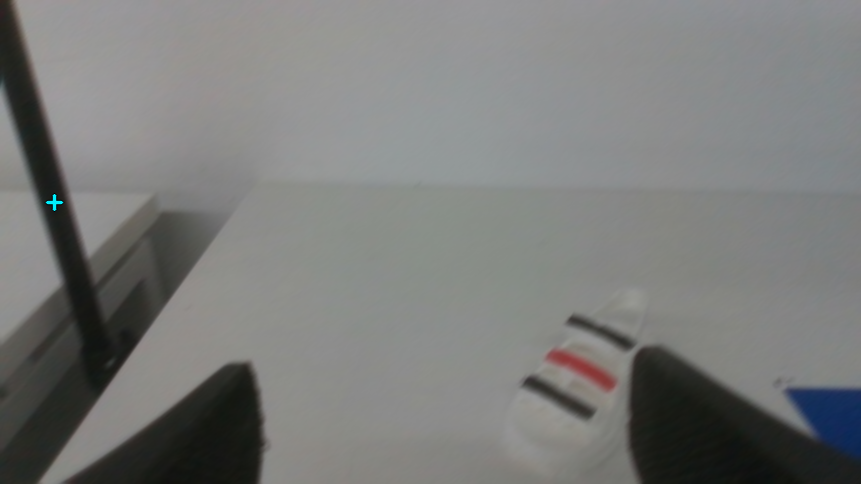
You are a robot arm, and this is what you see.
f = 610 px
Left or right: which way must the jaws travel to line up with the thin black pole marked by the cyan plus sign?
Confirmed: left.
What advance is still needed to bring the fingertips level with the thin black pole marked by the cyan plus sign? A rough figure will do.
Around 32 cm to go.
